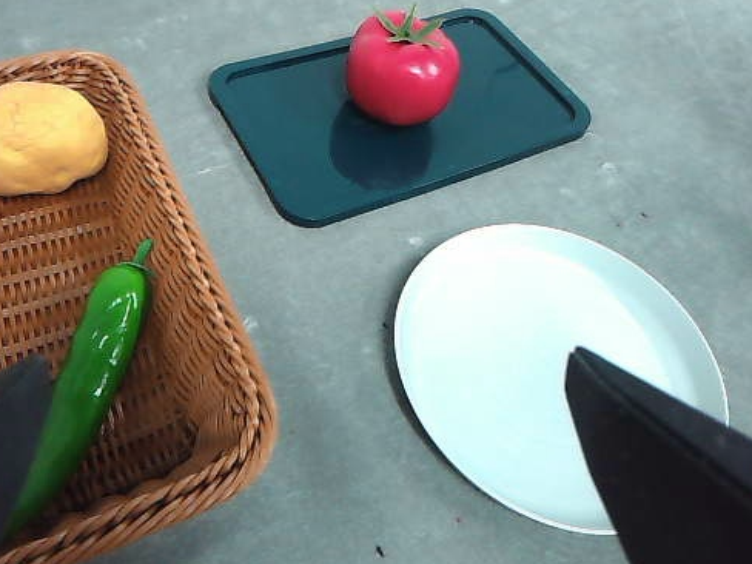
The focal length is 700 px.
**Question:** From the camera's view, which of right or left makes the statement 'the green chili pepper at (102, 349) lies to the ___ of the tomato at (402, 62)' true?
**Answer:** left

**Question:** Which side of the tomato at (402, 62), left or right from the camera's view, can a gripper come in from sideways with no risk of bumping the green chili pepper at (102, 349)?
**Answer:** right

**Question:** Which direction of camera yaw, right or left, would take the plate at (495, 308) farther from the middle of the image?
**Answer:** left

